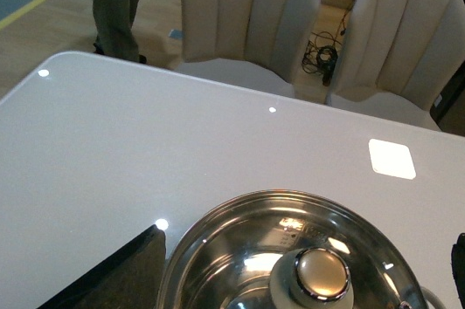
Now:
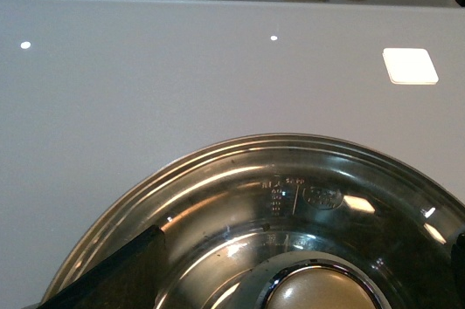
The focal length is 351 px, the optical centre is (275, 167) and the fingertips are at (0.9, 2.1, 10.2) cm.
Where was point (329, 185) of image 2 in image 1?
[321, 230]
